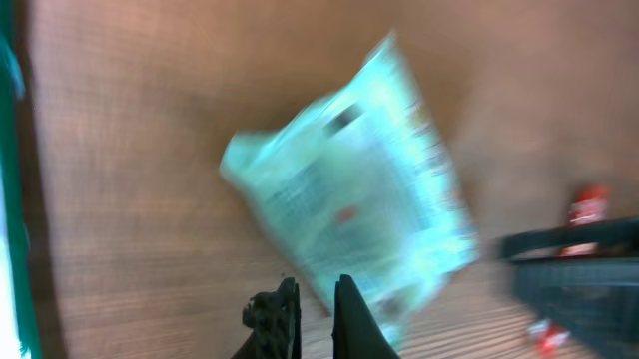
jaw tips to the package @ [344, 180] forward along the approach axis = 4cm.
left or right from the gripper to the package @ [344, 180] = Right.
